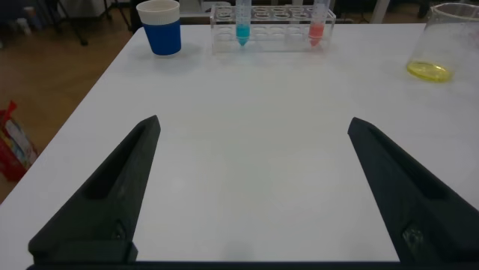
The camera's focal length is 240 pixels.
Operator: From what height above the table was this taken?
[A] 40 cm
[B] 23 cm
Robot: B
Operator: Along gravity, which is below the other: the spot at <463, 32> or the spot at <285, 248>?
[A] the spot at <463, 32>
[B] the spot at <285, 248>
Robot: B
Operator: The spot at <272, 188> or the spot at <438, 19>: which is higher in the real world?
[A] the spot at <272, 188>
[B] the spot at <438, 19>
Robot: B
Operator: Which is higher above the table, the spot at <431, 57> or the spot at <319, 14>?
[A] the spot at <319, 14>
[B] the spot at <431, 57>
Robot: A
